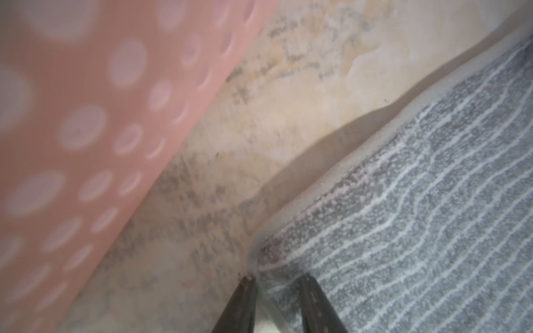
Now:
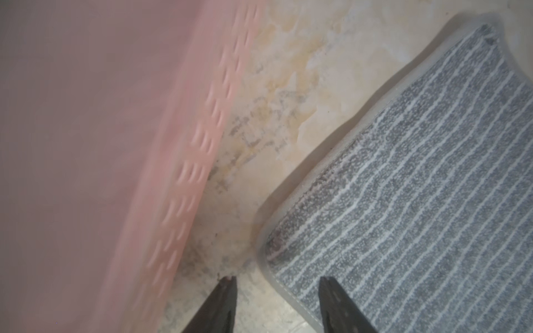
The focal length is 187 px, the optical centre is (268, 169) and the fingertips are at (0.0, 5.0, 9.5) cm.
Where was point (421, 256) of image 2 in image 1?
[447, 294]
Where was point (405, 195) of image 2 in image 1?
[442, 217]
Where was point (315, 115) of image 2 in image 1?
[377, 51]
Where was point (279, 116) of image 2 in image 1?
[335, 36]
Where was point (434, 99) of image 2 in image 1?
[494, 100]
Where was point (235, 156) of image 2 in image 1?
[268, 64]
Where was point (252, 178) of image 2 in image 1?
[281, 100]
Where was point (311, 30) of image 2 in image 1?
out of view
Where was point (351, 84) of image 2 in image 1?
[428, 32]
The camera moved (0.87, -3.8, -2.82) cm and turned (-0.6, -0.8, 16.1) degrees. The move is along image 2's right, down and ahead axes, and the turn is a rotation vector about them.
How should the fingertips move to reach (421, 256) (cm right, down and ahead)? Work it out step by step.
Same point in image 1: (447, 294)
Lens distortion: small
Without the rotation = (447, 294) rotated by (0.6, 0.8, -16.1) degrees = (479, 238)
Shift in x = 479 - 421 = 58 px
Pixels from centre = 479 - 268 = 211 px
Depth = (focal length * move right - pixels from centre * move ahead) / shift = (187 * 0.87 - 211 * (-2.82)) / 58 = (162.69 - (-595.02)) / 58 = 757.71 / 58 = 13.1 cm
Right of the camera ~ 10.7 cm
Down from the camera ~ 5.7 cm
Offset = (right, down, depth) - fingertips = (10.7, 5.7, 13.1) - (0.0, 5.0, 9.5) = (10.7, 0.7, 3.6) cm
If I closed now, would that point be between the fingertips? no
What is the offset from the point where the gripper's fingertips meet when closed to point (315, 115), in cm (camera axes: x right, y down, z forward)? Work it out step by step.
Same point in image 1: (377, 51)
Lens distortion: small
Without the rotation = (377, 51) rotated by (0.6, 0.8, -16.1) degrees = (343, 21)
Shift in y = 21 - 115 = -94 px
Pixels from centre = 21 - 169 = -148 px
Depth = (focal length * move down - pixels from centre * move ahead) / shift = (187 * (-3.8) - (-148) * (-2.82)) / (-94) = (-710.6 - 417.36) / (-94) = -1127.96 / (-94) = 12.0 cm
Right of the camera ~ 3.0 cm
Down from the camera ~ -3.3 cm
Offset = (right, down, depth) - fingertips = (3.0, -3.3, 12.0) - (0.0, 5.0, 9.5) = (3.0, -8.3, 2.5) cm
If I closed now, would that point be between the fingertips? no
